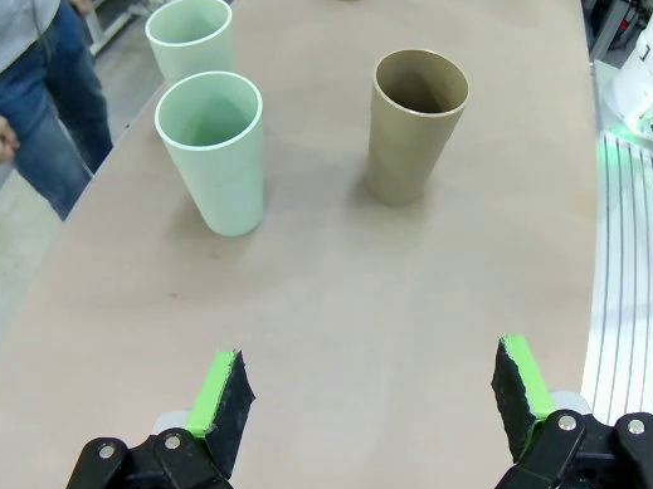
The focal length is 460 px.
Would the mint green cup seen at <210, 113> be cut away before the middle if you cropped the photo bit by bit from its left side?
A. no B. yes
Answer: B.
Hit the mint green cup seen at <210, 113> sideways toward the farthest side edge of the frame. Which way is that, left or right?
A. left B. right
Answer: B.
